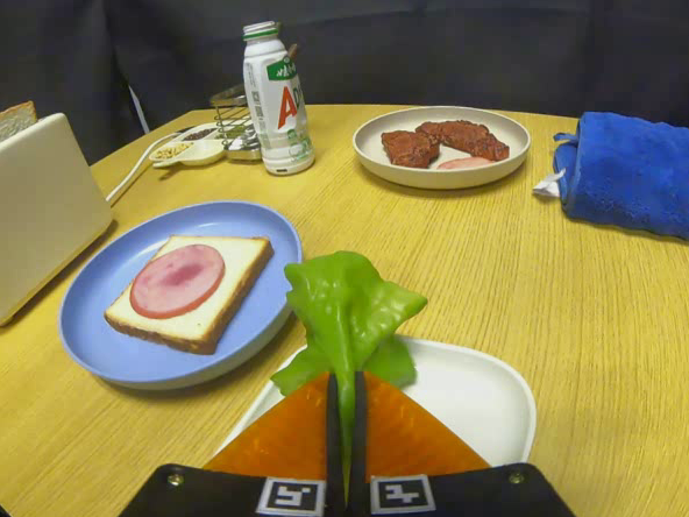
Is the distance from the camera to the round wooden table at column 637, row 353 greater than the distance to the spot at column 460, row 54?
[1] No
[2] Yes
1

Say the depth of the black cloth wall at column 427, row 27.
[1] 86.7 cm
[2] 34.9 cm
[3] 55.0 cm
3

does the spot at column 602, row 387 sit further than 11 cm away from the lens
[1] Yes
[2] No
1

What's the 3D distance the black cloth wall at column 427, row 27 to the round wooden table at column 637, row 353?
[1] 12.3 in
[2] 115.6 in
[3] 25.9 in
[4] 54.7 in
3

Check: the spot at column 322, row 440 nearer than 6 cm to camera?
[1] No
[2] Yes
1

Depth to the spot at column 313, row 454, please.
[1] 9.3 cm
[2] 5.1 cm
1

